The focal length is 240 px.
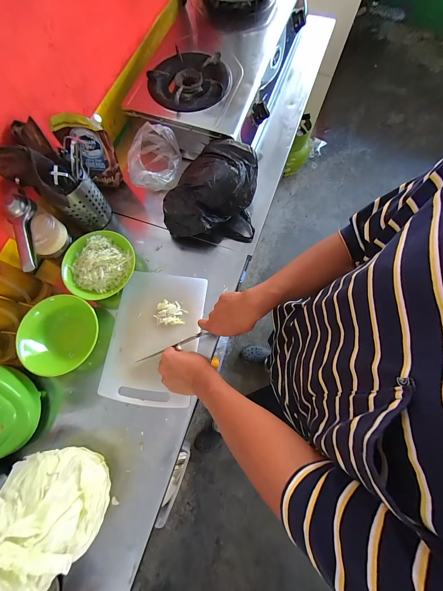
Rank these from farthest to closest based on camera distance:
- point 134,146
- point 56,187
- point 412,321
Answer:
point 134,146 → point 56,187 → point 412,321

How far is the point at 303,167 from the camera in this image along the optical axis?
1590 mm

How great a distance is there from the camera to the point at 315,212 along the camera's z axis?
151.3 cm

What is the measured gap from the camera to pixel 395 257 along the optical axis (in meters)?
0.243

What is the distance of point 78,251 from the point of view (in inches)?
22.95

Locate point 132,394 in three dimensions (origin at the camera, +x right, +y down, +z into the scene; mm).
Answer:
(-201, 224, 539)

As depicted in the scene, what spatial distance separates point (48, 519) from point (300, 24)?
1396 mm

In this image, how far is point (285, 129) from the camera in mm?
733

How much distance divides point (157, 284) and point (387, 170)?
187.2cm

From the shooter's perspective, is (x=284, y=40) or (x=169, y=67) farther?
(x=284, y=40)

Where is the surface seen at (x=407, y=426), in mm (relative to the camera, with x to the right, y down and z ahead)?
(132, 93, 170)

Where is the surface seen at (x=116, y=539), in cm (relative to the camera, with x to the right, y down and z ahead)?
(-20.5, 47.8, 46.8)

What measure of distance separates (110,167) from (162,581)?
5.395ft

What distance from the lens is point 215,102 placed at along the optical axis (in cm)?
63.5

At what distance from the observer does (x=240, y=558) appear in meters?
1.075

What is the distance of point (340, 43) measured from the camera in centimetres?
102.1

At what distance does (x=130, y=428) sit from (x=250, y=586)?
1.179 metres

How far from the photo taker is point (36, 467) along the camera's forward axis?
420mm

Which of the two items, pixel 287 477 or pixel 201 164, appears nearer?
pixel 287 477

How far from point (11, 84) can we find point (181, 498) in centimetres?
151.7

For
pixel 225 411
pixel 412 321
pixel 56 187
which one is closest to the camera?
pixel 412 321

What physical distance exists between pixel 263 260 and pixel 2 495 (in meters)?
1.338

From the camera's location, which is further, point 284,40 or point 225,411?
point 284,40
